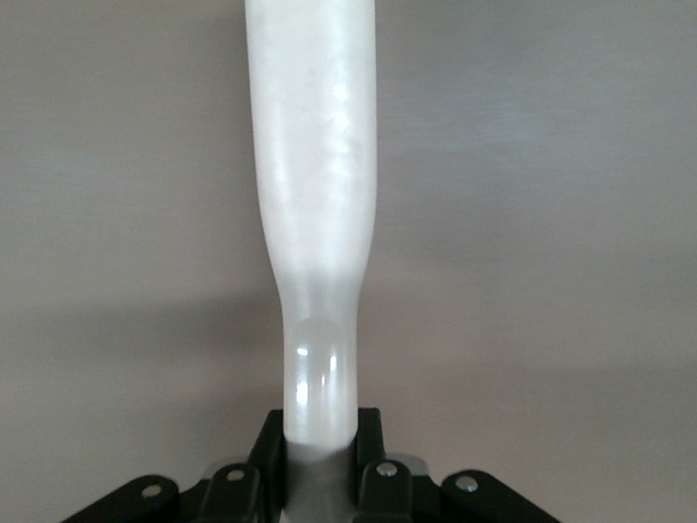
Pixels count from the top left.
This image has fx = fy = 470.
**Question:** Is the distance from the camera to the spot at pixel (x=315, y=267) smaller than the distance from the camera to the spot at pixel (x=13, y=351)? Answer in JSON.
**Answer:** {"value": true}

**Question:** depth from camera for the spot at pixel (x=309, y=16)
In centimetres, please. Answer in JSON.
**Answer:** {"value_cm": 14.2}

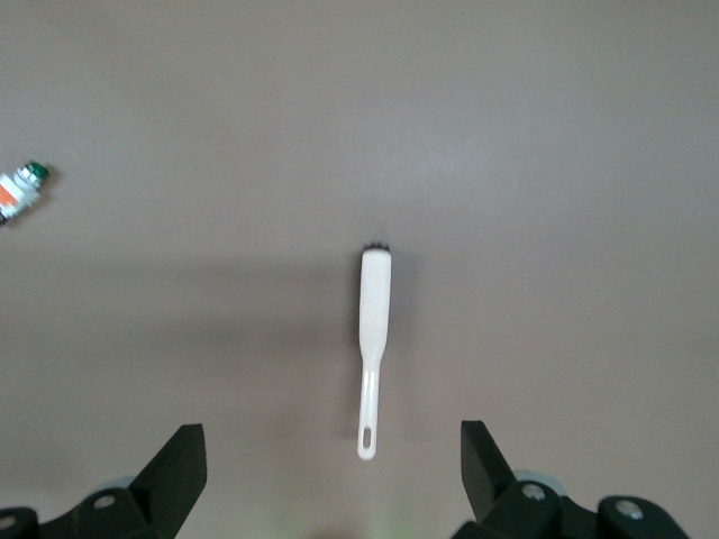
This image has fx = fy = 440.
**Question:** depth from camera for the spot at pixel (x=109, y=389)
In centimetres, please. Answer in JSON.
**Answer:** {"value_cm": 65.2}

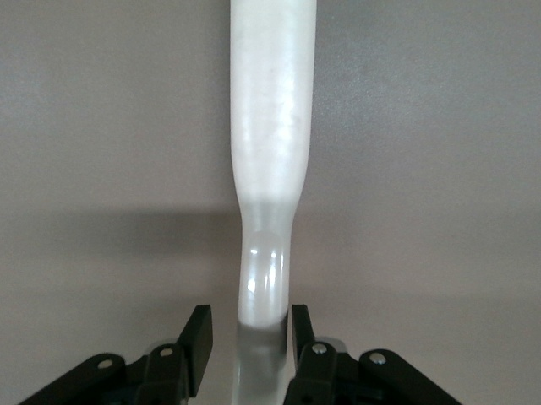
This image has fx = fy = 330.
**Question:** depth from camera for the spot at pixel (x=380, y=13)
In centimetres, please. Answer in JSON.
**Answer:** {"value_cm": 18.9}

